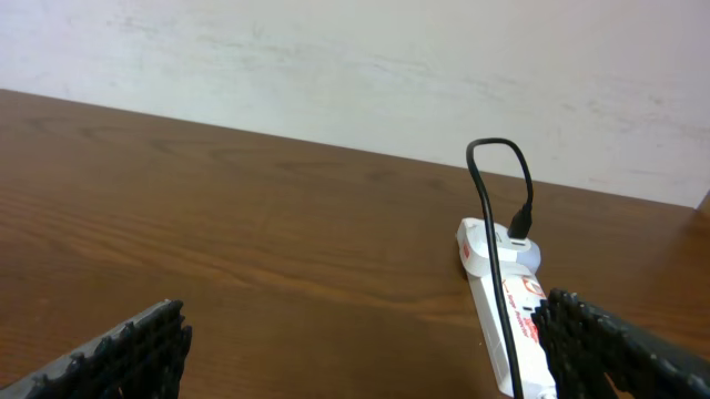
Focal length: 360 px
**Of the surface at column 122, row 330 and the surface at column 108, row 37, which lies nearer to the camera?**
Going with the surface at column 122, row 330.

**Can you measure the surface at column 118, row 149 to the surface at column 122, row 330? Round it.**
My estimate is 53 cm.

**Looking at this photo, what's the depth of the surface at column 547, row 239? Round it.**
45 cm or so.

